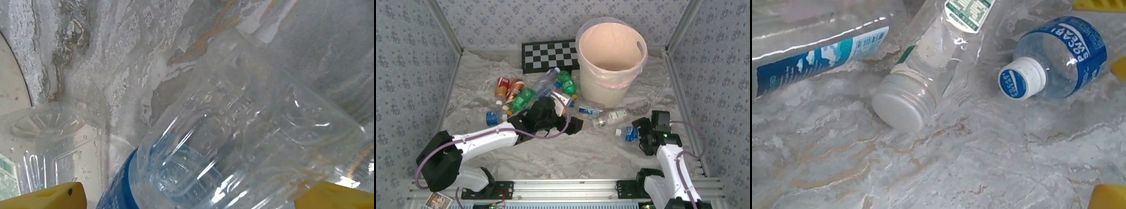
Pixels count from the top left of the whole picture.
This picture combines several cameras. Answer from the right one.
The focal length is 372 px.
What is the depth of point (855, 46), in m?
0.242
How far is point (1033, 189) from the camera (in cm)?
28.8
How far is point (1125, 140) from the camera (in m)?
0.350
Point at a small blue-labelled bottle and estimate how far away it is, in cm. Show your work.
Pixel: (1057, 59)
Endpoints: (1000, 89), (1101, 36)
Span in the image = √((1101 − 1000)² + (89 − 36)²) = 114 px
Actual span ≈ 9.7 cm
Distance from the camera = focal length × actual span / span in the image = 372 × 9.7 / 114 = 31.7 cm
